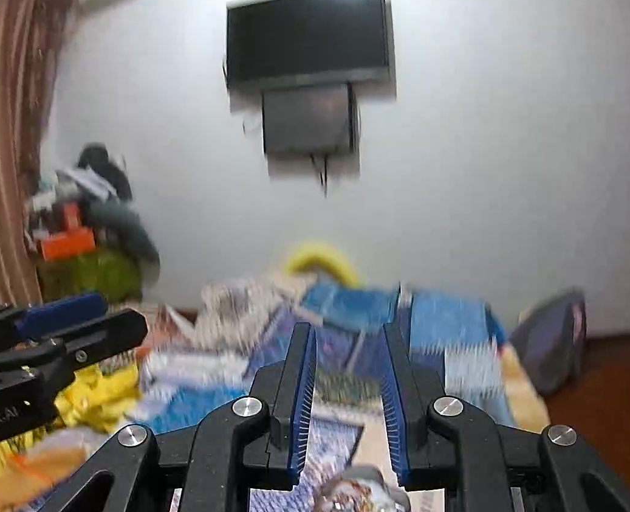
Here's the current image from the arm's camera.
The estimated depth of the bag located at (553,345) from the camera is 125.1 centimeters.
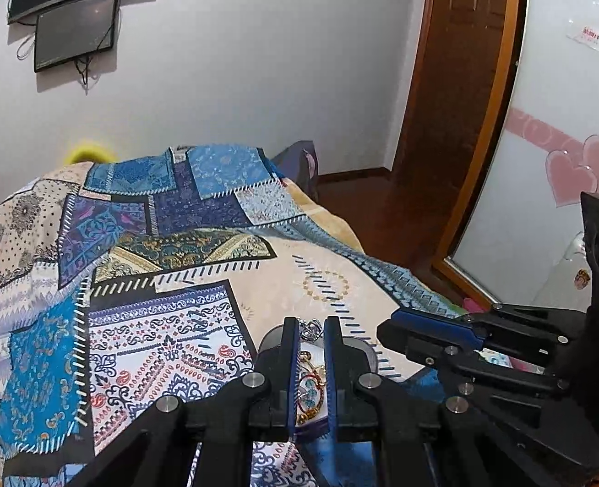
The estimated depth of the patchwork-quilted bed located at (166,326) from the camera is 25.8 centimeters.
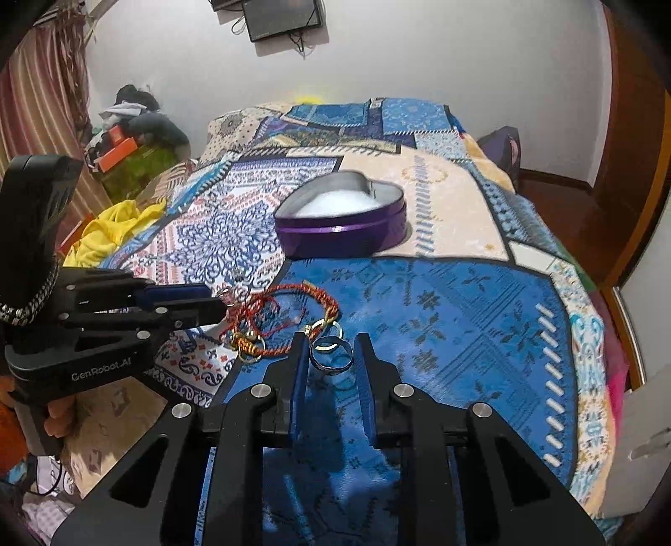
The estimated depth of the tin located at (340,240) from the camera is 17.8 centimeters.
